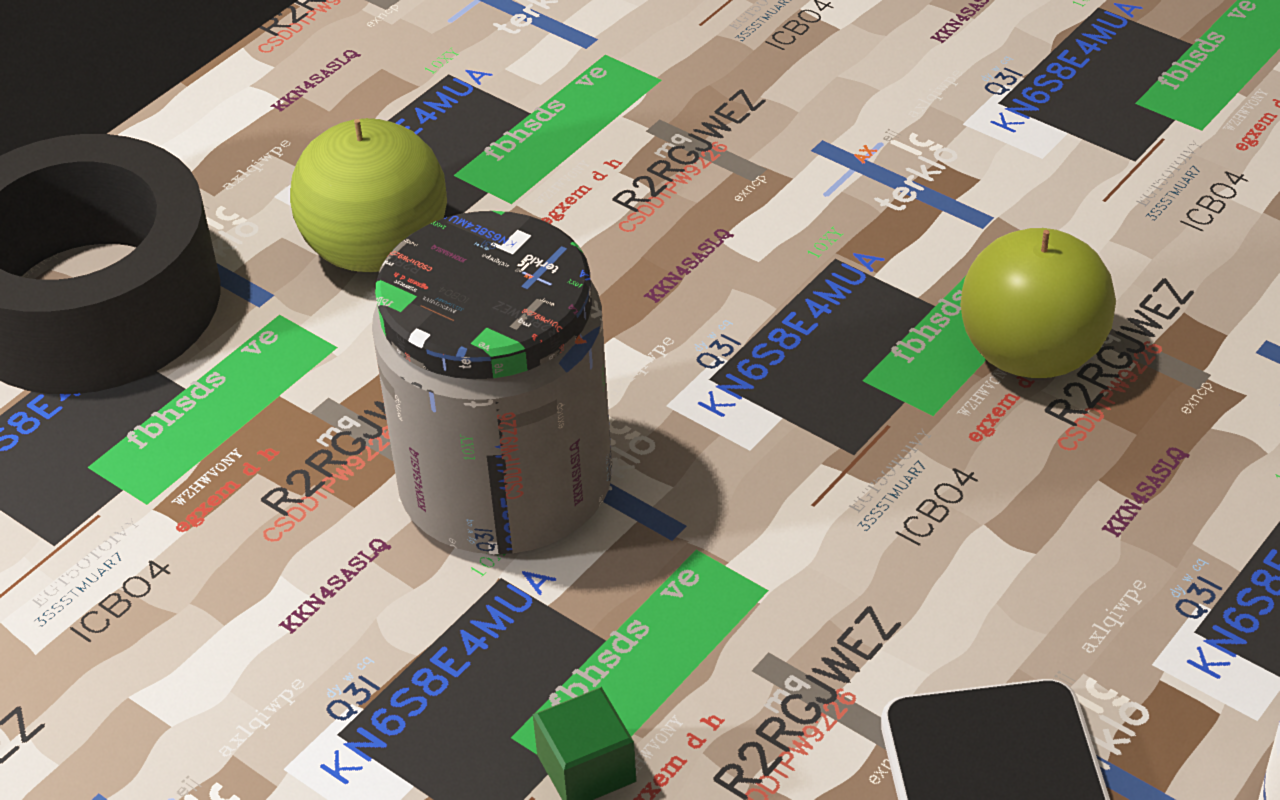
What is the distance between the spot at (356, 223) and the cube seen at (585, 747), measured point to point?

28.1 centimetres

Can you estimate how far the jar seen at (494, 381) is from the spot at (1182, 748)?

28.0 centimetres

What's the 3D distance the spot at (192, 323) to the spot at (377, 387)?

8.7 centimetres

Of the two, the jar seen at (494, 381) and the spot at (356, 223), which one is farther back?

the spot at (356, 223)

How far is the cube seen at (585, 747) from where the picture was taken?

80.6 centimetres

